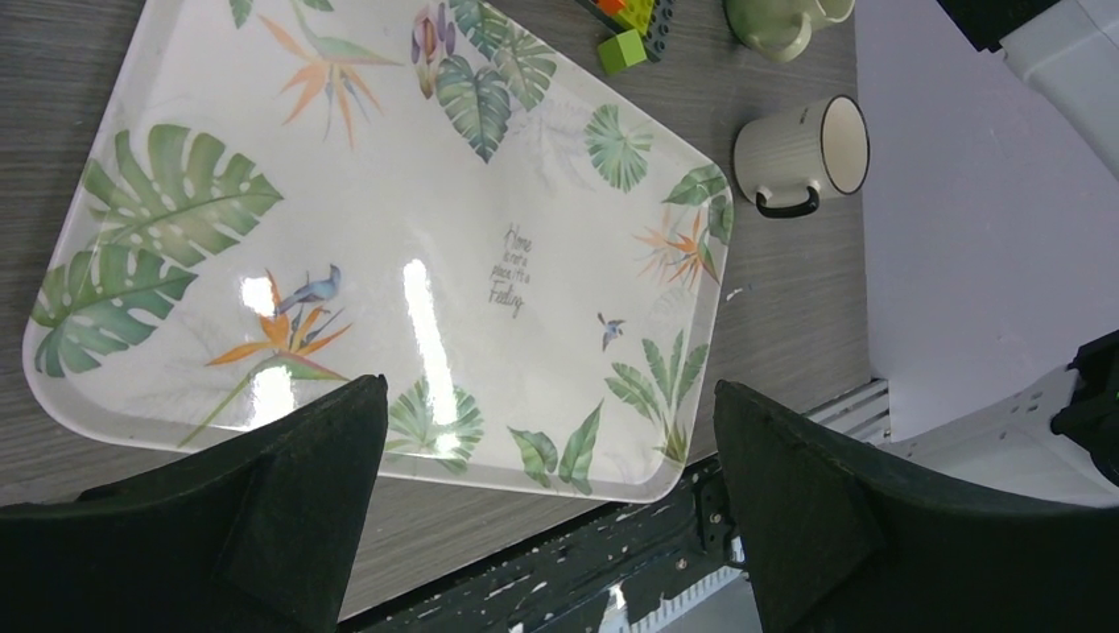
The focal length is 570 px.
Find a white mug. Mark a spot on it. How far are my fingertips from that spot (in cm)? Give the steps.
Where the fingertips would meet: at (549, 388), depth: about 14.9 cm
White mug: at (802, 150), depth: about 49.8 cm
Ahead = object depth - fingertip depth = 49.8 - 14.9 = 34.9 cm
Right of the fingertips: about 21.6 cm
Down from the fingertips: about -16.6 cm
Distance = sqrt(ahead^2 + right^2 + down^2) = sqrt(34.9^2 + 21.6^2 + (-16.6)^2) = 44.3 cm
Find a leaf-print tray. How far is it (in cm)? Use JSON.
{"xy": [383, 201], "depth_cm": 34.6}
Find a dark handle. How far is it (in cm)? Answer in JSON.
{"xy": [795, 211], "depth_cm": 50.3}
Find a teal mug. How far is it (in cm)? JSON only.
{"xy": [771, 27], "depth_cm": 52.8}
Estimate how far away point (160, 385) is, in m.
0.282
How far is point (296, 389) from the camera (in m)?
0.320
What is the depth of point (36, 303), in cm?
24.6
